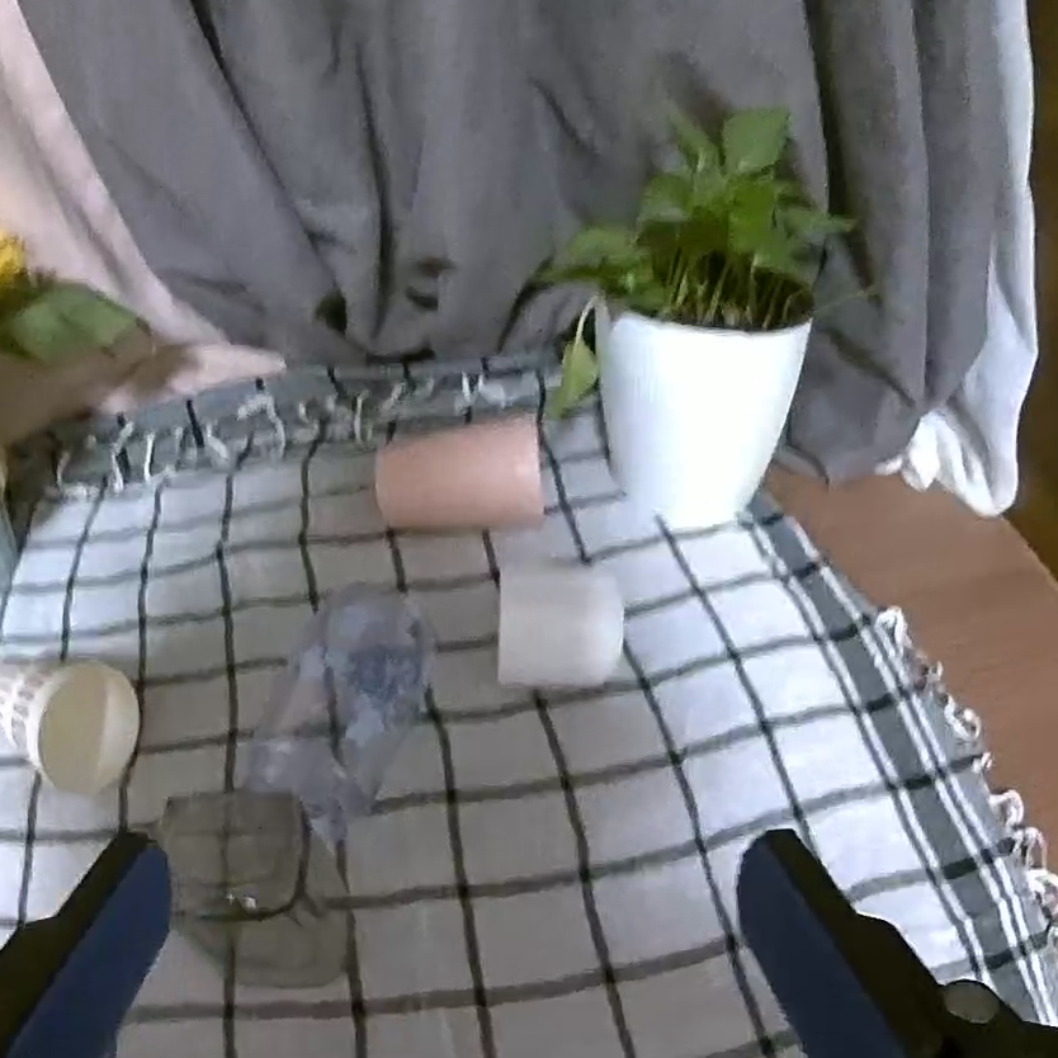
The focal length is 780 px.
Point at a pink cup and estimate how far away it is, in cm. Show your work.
Pixel: (473, 477)
Edge pixels: (376, 486), (539, 468)
Size in pixels = sqrt((539 - 376)^2 + (486 - 468)^2) = 164 px
True size: about 10.6 cm
Distance from the camera = focal length * true size / size in pixels = 780 * 10.6 / 164 = 50.4 cm
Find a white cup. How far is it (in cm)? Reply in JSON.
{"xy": [71, 717], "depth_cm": 37.6}
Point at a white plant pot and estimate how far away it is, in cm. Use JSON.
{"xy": [698, 402], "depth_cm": 44.2}
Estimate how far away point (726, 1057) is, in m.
0.284
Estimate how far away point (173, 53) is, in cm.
37.6
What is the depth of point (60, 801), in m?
0.398
